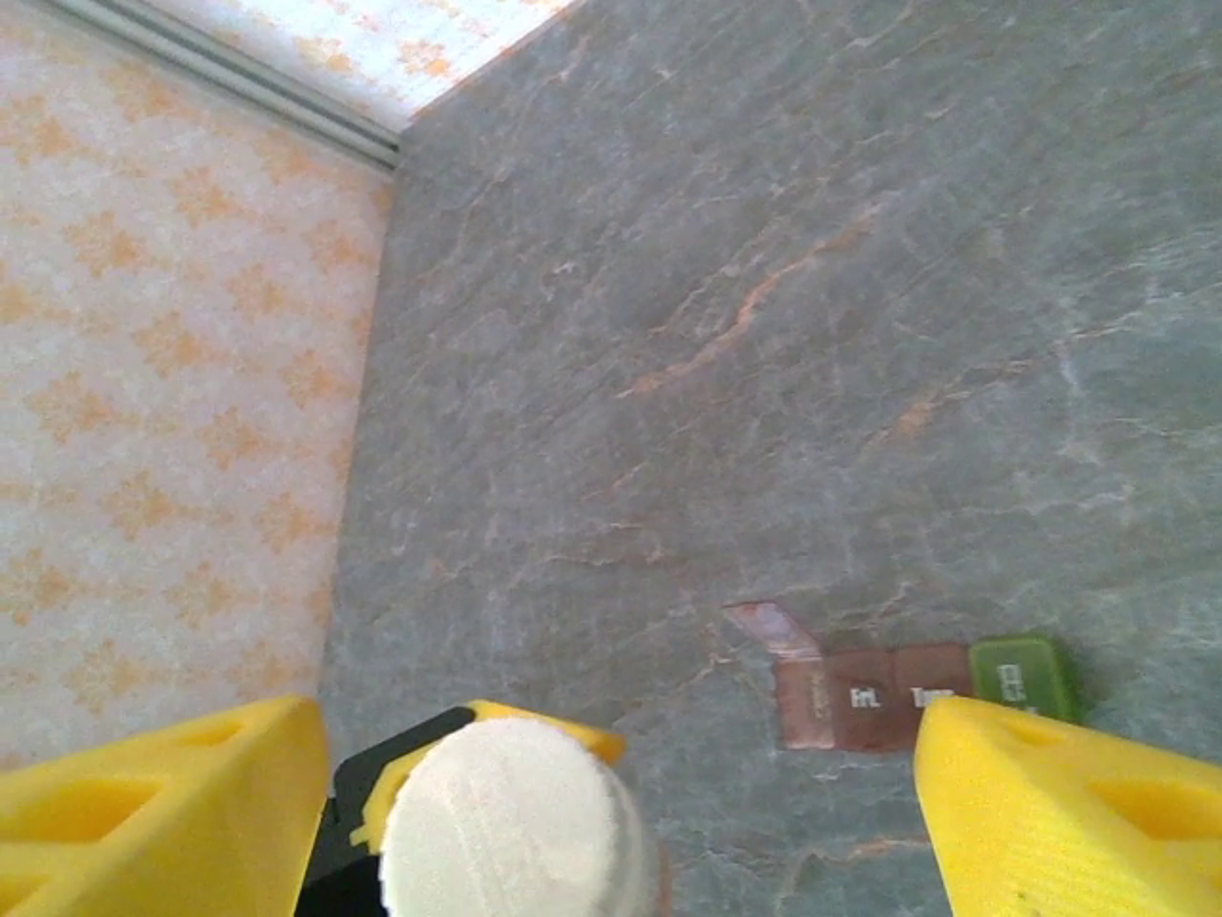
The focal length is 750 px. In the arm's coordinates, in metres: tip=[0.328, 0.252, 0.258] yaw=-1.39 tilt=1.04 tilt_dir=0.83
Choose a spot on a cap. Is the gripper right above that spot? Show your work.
Cap: at (512, 824)
Where the gripper would land: (1128, 700)
Error right in the image ~ -0.040 m
Error up in the image ~ -0.016 m
Image right, in the arm's axes = (cos(yaw), sin(yaw)) = (cos(-1.39), sin(-1.39)) = (0.180, -0.984)
Image up, in the arm's axes = (-sin(yaw), cos(yaw)) = (0.984, 0.180)
Move = error right * image right + error up * image up = -0.040 * (0.180, -0.984) + (-0.016) * (0.984, 0.180) = (-0.023, 0.036) m
New position = tip + move = (0.328, 0.252) + (-0.023, 0.036) = (0.305, 0.288) m
Distance to move = sqrt((-0.023)**2 + 0.036**2) = 0.043 m
Lined up (within 0.02 m)? 0.043 >= 0.02, so no
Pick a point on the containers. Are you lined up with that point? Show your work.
Containers: at (898, 694)
Where the gripper would land: (1128, 700)
Error right in the image ~ -0.069 m
Error up in the image ~ 0.002 m
Image right, in the arm's axes = (cos(yaw), sin(yaw)) = (cos(-1.39), sin(-1.39)) = (0.180, -0.984)
Image up, in the arm's axes = (-sin(yaw), cos(yaw)) = (0.984, 0.180)
Move = error right * image right + error up * image up = -0.069 * (0.180, -0.984) + 0.002 * (0.984, 0.180) = (-0.010, 0.068) m
New position = tip + move = (0.328, 0.252) + (-0.010, 0.068) = (0.318, 0.320) m
Distance to move = sqrt((-0.010)**2 + 0.068**2) = 0.069 m
Lined up (within 0.02 m)? 0.069 >= 0.02, so no
